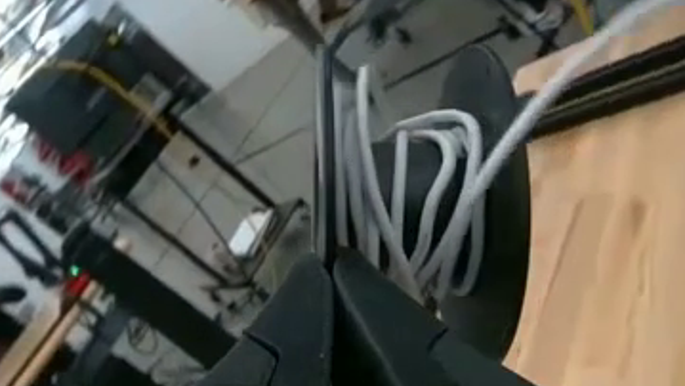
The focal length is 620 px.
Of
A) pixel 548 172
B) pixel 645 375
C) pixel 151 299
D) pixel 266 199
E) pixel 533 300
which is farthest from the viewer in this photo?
pixel 266 199

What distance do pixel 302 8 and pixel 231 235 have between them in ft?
4.506

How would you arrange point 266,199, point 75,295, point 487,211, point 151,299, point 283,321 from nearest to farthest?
point 283,321
point 487,211
point 151,299
point 75,295
point 266,199

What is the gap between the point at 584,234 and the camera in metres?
0.631

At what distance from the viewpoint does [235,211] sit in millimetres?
3490

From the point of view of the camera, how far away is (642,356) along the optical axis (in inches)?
19.74

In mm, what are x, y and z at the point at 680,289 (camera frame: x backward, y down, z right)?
(-515, 75, 263)

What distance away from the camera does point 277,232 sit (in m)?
3.146

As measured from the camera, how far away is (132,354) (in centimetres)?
259.7

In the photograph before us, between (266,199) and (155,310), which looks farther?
(266,199)

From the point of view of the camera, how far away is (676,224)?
22.04 inches

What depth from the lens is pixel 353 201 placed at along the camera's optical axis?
13.0cm

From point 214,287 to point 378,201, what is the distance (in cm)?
328.4

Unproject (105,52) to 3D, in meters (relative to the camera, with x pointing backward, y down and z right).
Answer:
(-2.568, -0.609, -1.028)

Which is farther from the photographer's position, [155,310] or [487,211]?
[155,310]

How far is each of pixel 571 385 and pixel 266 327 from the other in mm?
514

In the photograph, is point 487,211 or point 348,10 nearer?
point 487,211

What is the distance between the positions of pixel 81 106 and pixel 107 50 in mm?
268

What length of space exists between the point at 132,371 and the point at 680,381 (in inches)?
90.08

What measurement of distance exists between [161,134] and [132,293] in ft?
3.527

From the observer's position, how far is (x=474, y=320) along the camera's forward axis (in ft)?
0.509

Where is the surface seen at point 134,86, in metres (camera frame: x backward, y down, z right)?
(-2.670, -0.474, -0.933)

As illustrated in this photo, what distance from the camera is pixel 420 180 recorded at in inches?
5.85
